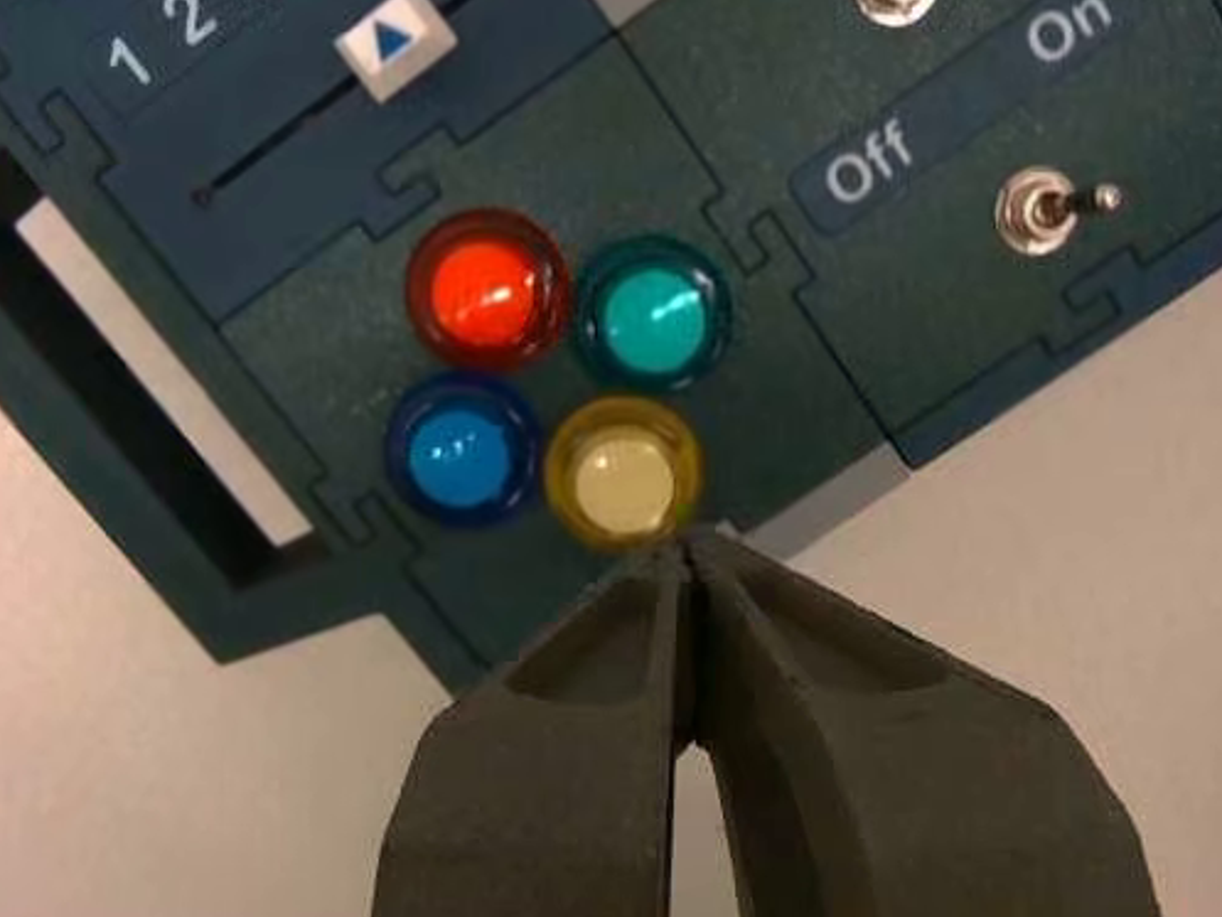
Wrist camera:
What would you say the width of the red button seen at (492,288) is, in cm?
About 3.2cm
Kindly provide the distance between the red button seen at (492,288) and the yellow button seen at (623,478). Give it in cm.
About 4.5cm
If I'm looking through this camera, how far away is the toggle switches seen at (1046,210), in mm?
About 206mm
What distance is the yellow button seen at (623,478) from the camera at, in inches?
About 8.3in
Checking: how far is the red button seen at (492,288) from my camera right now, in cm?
About 20.3cm
